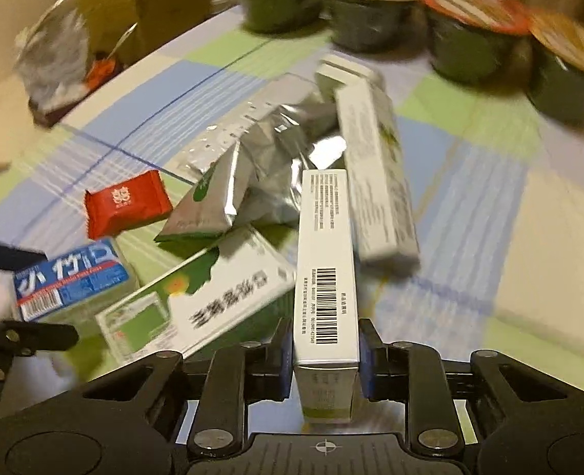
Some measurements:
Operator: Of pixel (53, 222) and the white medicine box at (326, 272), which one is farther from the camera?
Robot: pixel (53, 222)
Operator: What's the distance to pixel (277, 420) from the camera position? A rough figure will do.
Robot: 19 cm
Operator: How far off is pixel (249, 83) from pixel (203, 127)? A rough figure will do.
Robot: 9 cm
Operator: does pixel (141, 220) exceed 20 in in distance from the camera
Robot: no
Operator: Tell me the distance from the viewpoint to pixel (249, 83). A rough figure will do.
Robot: 40 cm
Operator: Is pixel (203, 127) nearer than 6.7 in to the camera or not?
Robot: no
